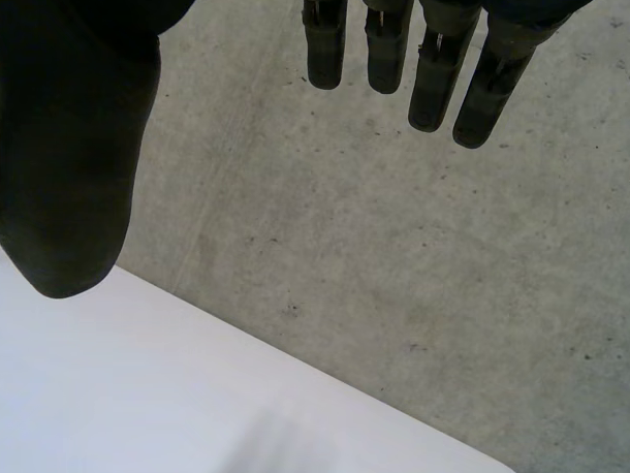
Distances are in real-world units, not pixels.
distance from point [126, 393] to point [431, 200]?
approx. 19.4 inches
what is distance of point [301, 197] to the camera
approx. 26.1 inches
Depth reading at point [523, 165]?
approx. 23.7 inches
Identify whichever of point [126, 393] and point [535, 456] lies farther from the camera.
point [535, 456]
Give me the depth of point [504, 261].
approx. 24.4 inches
